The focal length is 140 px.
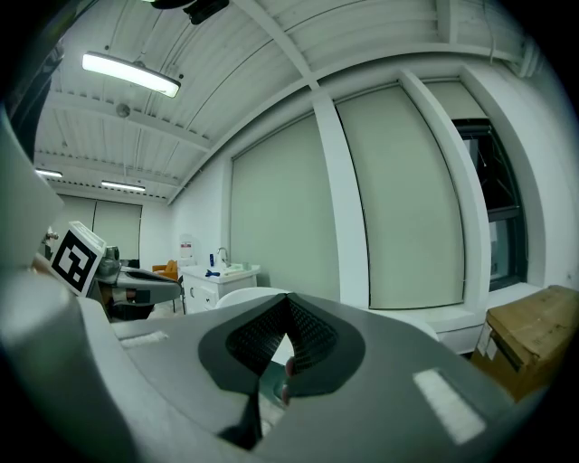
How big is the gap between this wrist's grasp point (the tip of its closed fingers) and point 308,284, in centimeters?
117.5

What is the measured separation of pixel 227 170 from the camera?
1.913 m

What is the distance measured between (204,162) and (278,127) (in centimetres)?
152.4

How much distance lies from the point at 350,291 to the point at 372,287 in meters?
0.199

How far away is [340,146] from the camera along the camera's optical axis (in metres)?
0.977

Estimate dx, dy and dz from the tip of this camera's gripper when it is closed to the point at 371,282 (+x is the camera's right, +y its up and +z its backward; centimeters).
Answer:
(62.8, -35.3, -80.8)

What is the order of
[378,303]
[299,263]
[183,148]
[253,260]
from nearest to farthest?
[378,303], [299,263], [253,260], [183,148]

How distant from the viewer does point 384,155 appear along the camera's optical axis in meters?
0.894

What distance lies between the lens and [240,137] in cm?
168.1

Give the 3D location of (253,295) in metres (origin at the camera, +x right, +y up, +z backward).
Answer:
(-0.285, -0.529, -1.019)

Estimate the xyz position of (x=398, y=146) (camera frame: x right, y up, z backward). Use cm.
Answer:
(87.1, 66.5, -82.5)

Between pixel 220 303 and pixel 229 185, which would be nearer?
pixel 220 303

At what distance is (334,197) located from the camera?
99.5 cm

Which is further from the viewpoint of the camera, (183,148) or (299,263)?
(183,148)

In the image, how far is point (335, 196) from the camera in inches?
39.02

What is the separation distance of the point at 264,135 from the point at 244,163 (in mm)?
483

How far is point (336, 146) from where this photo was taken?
99.3 cm

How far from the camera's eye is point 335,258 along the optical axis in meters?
1.072

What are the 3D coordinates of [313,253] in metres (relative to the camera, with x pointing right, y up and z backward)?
(0.210, -0.214, -1.178)

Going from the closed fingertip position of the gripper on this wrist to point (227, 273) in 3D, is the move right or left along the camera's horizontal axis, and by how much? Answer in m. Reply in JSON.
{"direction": "left", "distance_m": 0.541}

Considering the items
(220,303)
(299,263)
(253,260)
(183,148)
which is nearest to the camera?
(220,303)

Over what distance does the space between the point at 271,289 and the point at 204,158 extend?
2.334 meters

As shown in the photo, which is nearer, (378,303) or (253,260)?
(378,303)

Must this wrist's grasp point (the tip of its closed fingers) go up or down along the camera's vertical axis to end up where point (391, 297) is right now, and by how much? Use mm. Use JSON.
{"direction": "down", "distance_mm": 460}

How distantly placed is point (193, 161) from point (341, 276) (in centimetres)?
310.2

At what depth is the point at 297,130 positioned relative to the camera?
134.9cm

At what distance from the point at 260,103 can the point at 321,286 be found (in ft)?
6.788
